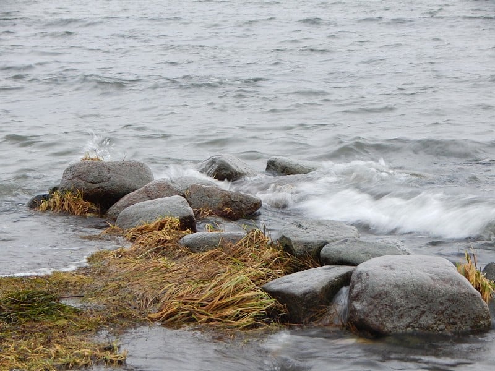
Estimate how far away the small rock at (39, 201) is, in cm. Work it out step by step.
Opposite edges: (27, 206), (48, 193)
Real span ≈ 34.9 cm
Span in pixels = √((48 - 27)² + (206 - 193)²) = 25 px
Focal length ≈ 1310 px
Distance from the camera = focal length × real span / span in pixels = 1310 × 34.9 / 25 = 1828.8 cm
